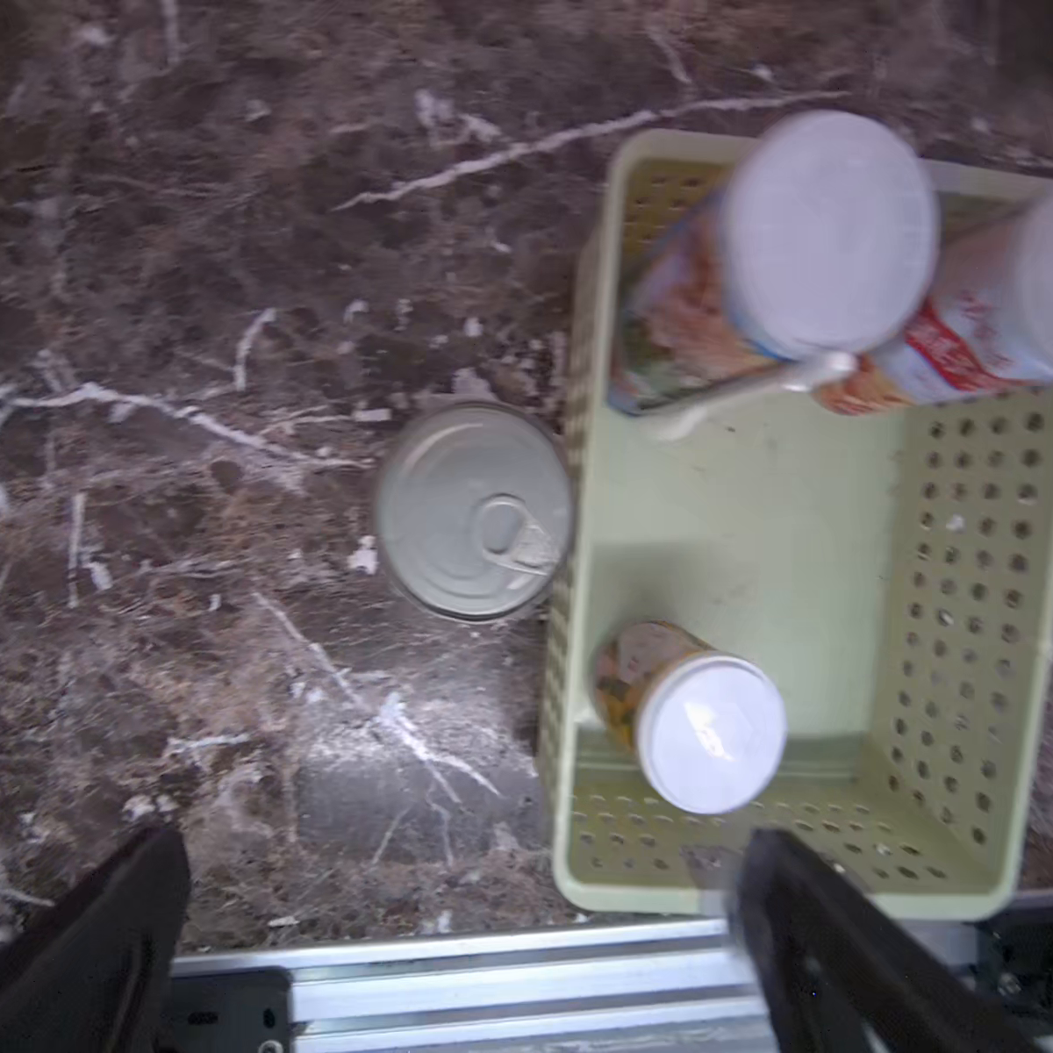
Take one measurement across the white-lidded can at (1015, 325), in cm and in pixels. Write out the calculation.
Actual size ≈ 5.8 cm
Edges: (965, 237), (1047, 381)
Size in pixels = √((1047 - 965)² + (381 - 237)²) = 166 px
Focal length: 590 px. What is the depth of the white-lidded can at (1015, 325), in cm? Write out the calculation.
Depth = focal length · actual size / size in pixels = 590 · 5.8 / 166 = 20.6 cm
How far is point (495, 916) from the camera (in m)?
0.329
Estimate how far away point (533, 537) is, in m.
0.212
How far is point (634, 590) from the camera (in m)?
0.321
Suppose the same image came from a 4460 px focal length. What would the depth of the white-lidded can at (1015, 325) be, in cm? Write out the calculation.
Depth = focal length · actual size / size in pixels = 4460 · 5.8 / 166 = 155.8 cm
